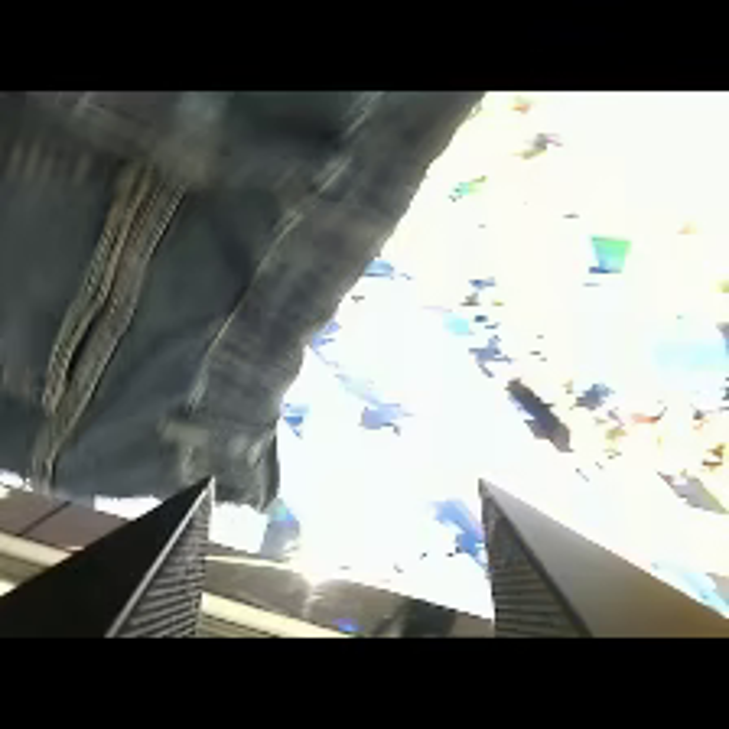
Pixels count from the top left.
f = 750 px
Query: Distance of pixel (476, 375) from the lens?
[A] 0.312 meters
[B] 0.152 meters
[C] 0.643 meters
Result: A
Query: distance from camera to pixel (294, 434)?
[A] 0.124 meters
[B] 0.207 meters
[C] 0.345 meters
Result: C
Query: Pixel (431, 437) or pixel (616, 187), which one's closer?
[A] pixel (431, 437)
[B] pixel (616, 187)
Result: B
